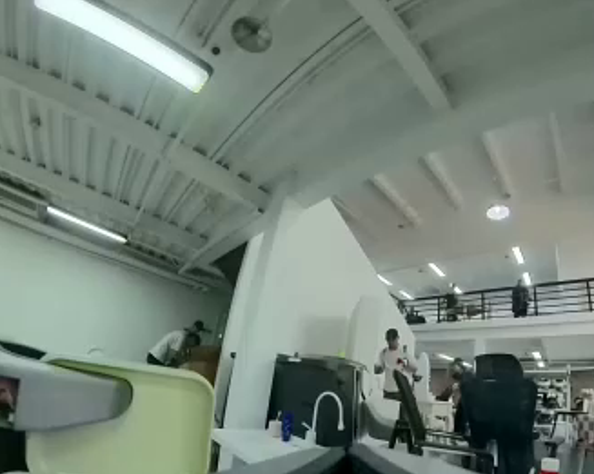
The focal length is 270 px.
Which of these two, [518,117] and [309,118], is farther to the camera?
[309,118]

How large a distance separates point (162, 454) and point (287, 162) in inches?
94.09

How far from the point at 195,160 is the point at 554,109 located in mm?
2578

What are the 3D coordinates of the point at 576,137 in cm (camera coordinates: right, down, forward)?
(497.9, -228.4, 361.5)

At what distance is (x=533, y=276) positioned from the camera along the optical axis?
16.064ft

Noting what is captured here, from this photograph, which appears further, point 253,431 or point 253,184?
point 253,184

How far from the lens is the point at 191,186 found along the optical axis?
9.722 feet

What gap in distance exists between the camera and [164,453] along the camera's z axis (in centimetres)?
14.6

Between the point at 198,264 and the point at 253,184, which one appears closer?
the point at 253,184

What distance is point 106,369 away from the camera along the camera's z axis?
0.15 metres

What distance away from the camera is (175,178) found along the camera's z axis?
2918mm

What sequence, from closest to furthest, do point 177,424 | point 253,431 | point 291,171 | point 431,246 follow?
point 177,424
point 253,431
point 291,171
point 431,246

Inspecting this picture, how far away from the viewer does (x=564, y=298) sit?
391.1 centimetres

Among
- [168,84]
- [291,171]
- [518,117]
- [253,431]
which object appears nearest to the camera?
[518,117]

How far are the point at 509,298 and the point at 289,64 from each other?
6.27 meters

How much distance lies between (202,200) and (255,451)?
2.69 m

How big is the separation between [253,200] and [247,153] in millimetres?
461

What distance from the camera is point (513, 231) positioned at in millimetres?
5376

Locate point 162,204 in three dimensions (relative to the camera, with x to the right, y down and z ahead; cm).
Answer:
(-164.8, -44.5, 339.8)

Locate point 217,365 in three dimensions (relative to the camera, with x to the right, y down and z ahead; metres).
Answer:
(-0.880, 1.297, 2.651)

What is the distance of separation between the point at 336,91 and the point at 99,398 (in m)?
1.92

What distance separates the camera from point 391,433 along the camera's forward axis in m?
1.38

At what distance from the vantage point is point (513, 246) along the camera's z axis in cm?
526.2
